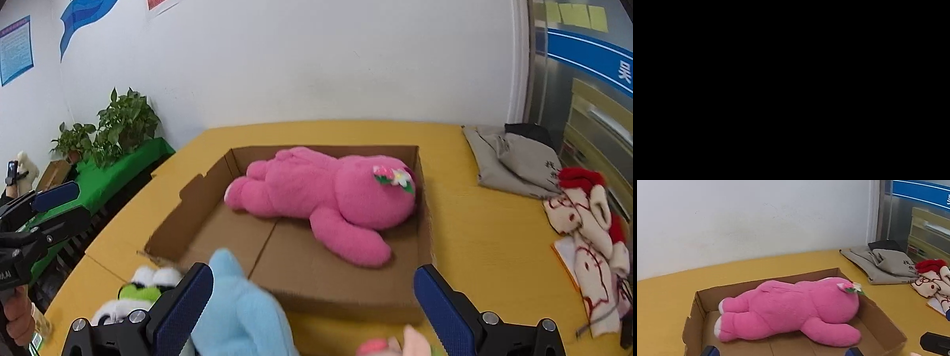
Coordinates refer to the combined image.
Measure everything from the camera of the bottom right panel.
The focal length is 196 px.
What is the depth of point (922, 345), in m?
0.146
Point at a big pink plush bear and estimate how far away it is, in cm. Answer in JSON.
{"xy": [790, 310], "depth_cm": 42.3}
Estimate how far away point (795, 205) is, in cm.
82.9
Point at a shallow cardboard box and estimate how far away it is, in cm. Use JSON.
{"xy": [885, 326], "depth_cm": 39.8}
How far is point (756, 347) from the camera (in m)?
0.431
